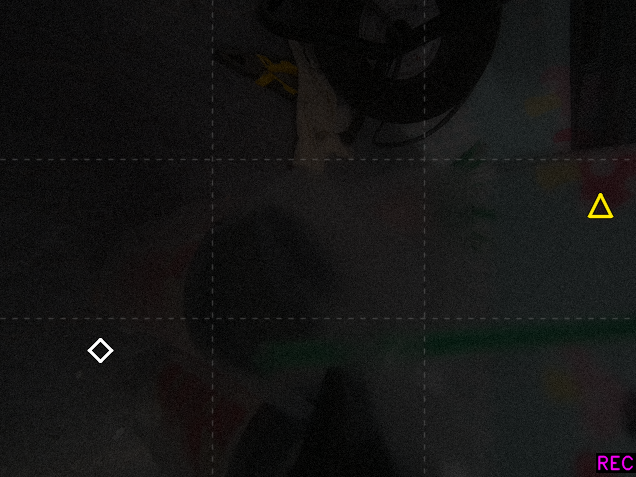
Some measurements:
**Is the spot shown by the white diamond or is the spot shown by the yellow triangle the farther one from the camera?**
the spot shown by the yellow triangle

